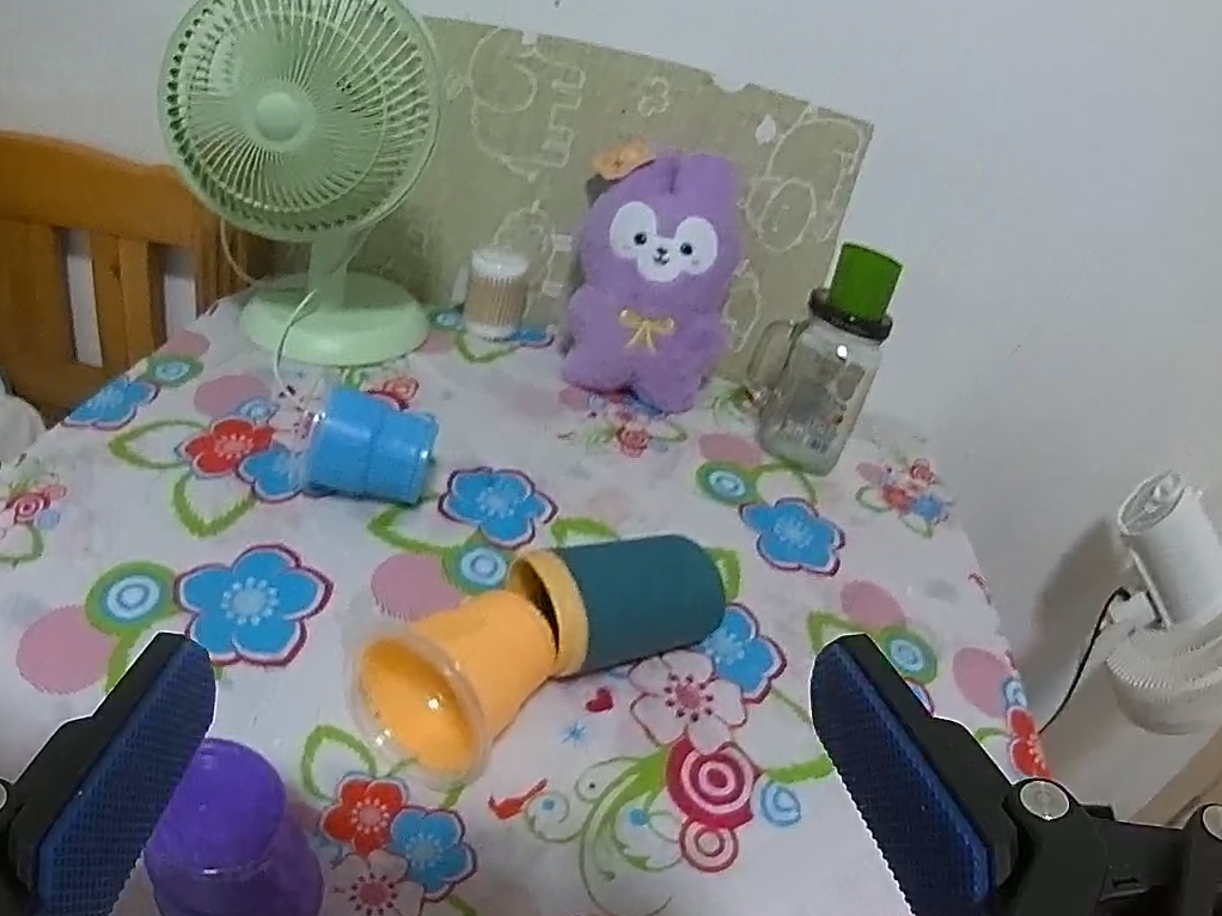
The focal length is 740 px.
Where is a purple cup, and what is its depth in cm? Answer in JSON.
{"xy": [233, 869], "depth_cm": 18.4}
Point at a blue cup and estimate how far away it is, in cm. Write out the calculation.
Pixel: (367, 449)
Edge pixels: (310, 433), (429, 462)
Size in the image = sqrt((429 - 310)^2 + (462 - 433)^2) = 122 px
Real size ≈ 7.4 cm
Distance from the camera = focal length * real size / size in the image = 740 * 7.4 / 122 = 44.9 cm
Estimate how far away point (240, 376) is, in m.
0.569
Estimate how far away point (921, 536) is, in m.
0.531
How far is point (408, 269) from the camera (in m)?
0.732
